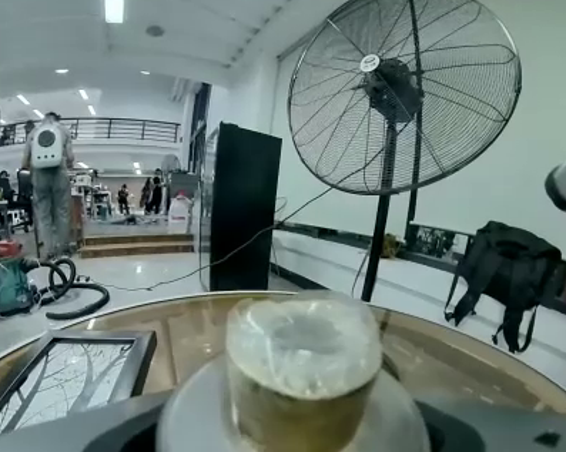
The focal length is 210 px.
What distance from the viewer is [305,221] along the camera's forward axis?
2151mm

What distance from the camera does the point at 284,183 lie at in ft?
7.99

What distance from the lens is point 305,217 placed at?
215.4 cm

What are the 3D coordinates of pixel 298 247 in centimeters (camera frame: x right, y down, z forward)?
(13.8, 18.5, 189.2)

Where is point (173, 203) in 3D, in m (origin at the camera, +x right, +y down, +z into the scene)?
(-1.655, -0.393, 3.138)

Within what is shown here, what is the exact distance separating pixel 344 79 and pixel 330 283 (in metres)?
1.28

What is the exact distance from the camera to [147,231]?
2.96 metres

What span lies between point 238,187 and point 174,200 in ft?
7.69

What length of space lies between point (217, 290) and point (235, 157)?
81.6 centimetres

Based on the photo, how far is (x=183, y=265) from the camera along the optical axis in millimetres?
2120

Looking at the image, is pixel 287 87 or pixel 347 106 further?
pixel 287 87

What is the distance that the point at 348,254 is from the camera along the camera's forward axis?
1465mm

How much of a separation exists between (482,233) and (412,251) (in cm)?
52.8

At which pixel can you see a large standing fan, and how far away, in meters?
(401, 87), 0.612 meters

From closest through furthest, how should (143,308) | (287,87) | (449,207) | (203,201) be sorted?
1. (143,308)
2. (449,207)
3. (203,201)
4. (287,87)

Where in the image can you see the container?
[300,379]

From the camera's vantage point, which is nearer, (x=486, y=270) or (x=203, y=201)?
(x=486, y=270)

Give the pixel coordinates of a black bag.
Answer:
(506, 273)

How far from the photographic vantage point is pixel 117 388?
10.0cm

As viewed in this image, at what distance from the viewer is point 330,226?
1891mm
